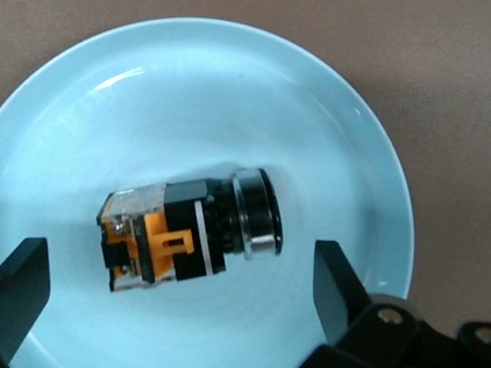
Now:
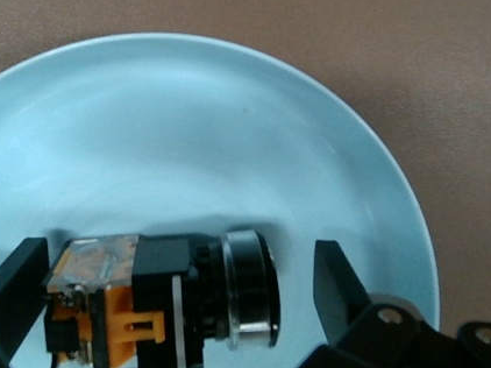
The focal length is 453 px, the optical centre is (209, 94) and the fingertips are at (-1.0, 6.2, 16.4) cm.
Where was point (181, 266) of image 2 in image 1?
[201, 194]
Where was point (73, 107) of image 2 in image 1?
[104, 87]
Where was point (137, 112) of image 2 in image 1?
[156, 85]
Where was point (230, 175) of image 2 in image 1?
[235, 128]
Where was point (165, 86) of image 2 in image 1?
[176, 62]
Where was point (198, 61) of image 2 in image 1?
[199, 39]
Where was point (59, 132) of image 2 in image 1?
[95, 107]
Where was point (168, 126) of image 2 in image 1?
[181, 94]
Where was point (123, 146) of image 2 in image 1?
[147, 113]
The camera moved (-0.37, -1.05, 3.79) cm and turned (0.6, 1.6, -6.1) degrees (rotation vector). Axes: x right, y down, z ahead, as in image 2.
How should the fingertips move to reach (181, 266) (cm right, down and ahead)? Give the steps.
In image 1: (201, 194)
Lens distortion: small
Without the rotation = (201, 194) rotated by (-0.6, -1.6, 6.1) degrees = (177, 197)
Disparity in y = 197 - 266 = -69 px
Pixels from centre = 197 - 94 = 103 px
Depth = (focal length * move down - pixels from centre * move ahead) / disparity = (453 * (-1.05) - 103 * 3.79) / (-69) = (-475.65 - 390.37) / (-69) = -866.02 / (-69) = 12.6 cm
Right of the camera = (x - centre x) * depth / focal length = (181 - 209) * 12.6 / 453 = -0.8 cm
Down from the camera = (y - centre y) * depth / focal length = (266 - 94) * 12.6 / 453 = 4.8 cm
Offset = (right, down, depth) - fingertips = (-0.8, 4.8, 12.6) - (-1.0, 6.2, 16.4) = (0.2, -1.4, -3.8) cm
Would the fingertips close on that exact spot? maybe
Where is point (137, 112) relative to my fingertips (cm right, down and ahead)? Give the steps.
In image 1: (156, 85)
Lens distortion: small
Without the rotation = (156, 85) rotated by (-0.6, -1.6, 6.1) degrees = (144, 83)
Disparity in y = 83 - 112 = -29 px
Pixels from centre = 83 - 94 = -11 px
Depth = (focal length * move down - pixels from centre * move ahead) / disparity = (453 * (-1.05) - (-11) * 3.79) / (-29) = (-475.65 - (-41.69)) / (-29) = -433.96 / (-29) = 15.0 cm
Right of the camera = (x - centre x) * depth / focal length = (137 - 209) * 15.0 / 453 = -2.4 cm
Down from the camera = (y - centre y) * depth / focal length = (112 - 94) * 15.0 / 453 = 0.6 cm
Offset = (right, down, depth) - fingertips = (-2.4, 0.6, 15.0) - (-1.0, 6.2, 16.4) = (-1.4, -5.6, -1.4) cm
Would the fingertips close on that exact spot? no
